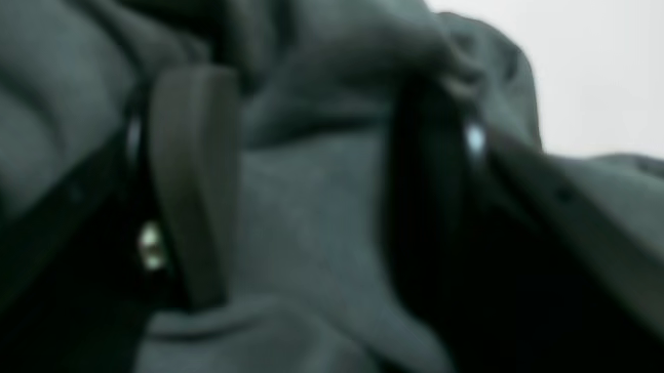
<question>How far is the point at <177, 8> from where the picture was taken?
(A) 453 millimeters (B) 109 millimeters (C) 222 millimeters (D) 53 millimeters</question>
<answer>B</answer>
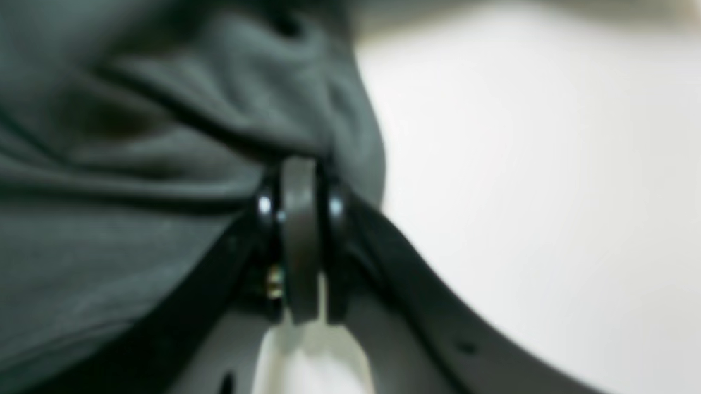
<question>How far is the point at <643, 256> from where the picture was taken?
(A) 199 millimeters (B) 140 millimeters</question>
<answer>B</answer>
